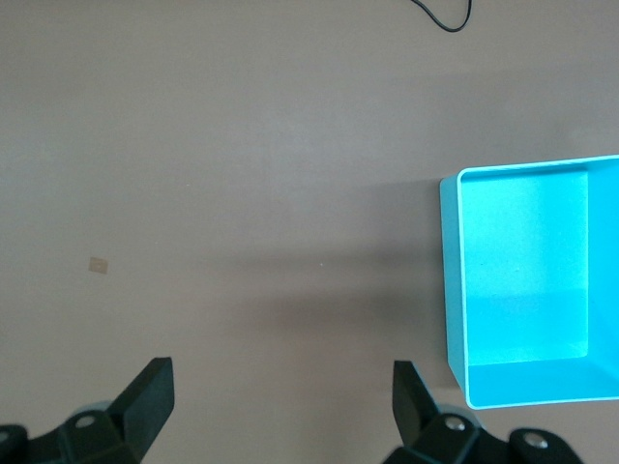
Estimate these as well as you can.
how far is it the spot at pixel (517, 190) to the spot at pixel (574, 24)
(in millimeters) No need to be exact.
245mm
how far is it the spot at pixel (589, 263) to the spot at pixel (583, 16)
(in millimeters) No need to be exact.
357mm
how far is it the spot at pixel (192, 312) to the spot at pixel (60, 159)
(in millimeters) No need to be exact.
308mm
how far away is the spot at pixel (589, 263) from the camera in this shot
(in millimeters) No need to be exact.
564mm
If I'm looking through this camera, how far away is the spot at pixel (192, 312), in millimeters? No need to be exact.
586mm
